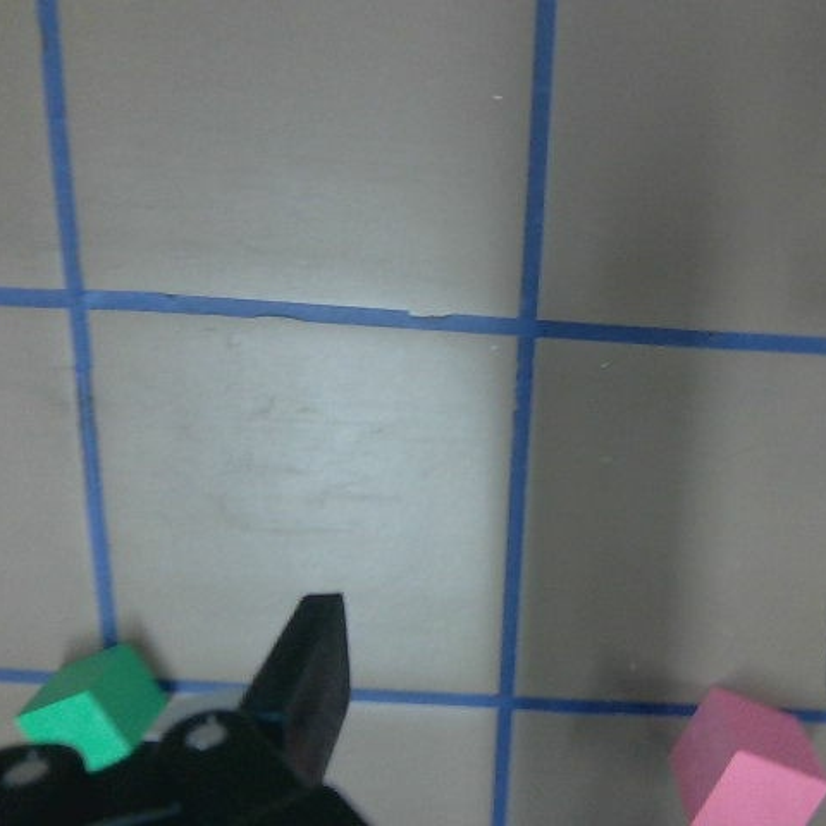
Say how far the tool tip is from the green cube at (97, 706). Reply in plain English. The green cube at (97, 706) sits 0.397 meters from the gripper's fingertips.
left or right of the gripper, the pink cube at (747, 770)? Reply in plain English. Horizontally, the pink cube at (747, 770) is offset from the gripper to the right.
how far away is the pink cube at (747, 770) from the camera in this shot
Reply in plain English. The depth at the pink cube at (747, 770) is 0.446 meters.
